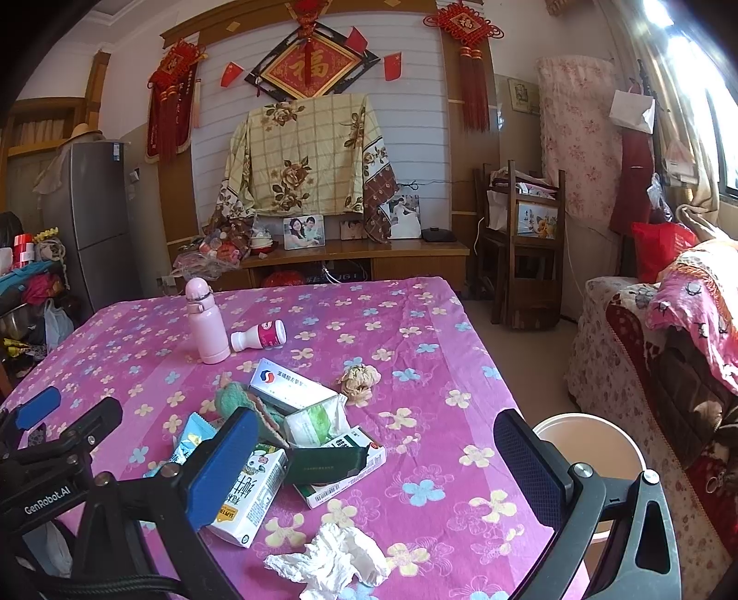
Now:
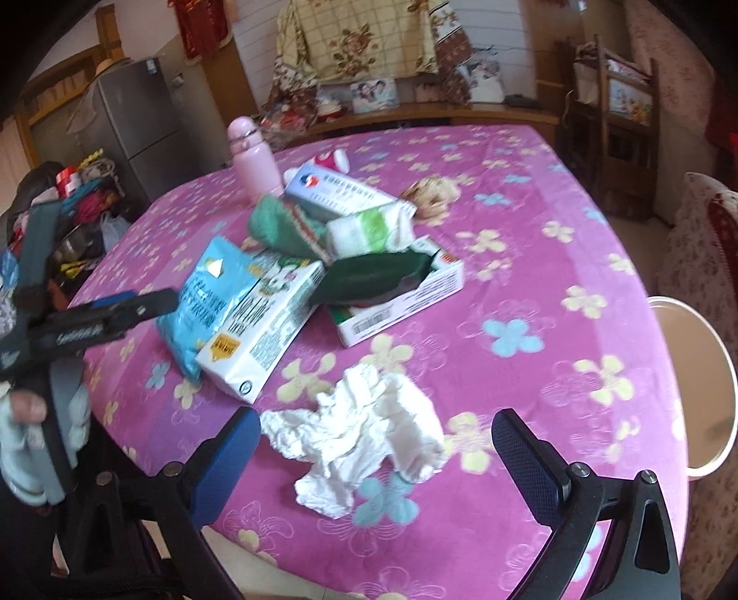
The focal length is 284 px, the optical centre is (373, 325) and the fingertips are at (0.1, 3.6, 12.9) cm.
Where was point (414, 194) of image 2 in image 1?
[345, 382]
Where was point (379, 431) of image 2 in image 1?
[346, 561]
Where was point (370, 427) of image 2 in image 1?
[340, 559]
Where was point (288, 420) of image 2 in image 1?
[287, 560]
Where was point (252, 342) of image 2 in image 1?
[247, 510]
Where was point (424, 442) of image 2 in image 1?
[375, 564]
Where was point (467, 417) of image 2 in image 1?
[399, 546]
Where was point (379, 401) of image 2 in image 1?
[342, 544]
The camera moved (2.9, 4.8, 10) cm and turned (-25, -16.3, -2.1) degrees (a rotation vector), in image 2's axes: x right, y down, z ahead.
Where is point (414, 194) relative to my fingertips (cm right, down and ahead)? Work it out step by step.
Same point in image 1: (345, 382)
Lens distortion: too large to triangulate
Depth by eye ≈ 27.7 cm
Right of the camera ≈ 4.3 cm
Down from the camera ≈ -13.9 cm
Offset = (right, down, depth) - fingertips = (4.3, -13.9, 27.7) - (0.1, 3.6, 12.9) = (4.2, -17.5, 14.8) cm
Between the fingers? no
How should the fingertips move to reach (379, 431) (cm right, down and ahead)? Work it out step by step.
Same point in image 1: (346, 561)
Lens distortion: too large to triangulate
Depth by eye ≈ 13.2 cm
Right of the camera ≈ 0.3 cm
Down from the camera ≈ 5.2 cm
Offset = (right, down, depth) - fingertips = (0.3, 5.2, 13.2) - (0.1, 3.6, 12.9) = (0.2, 1.6, 0.3) cm
Between the fingers? maybe
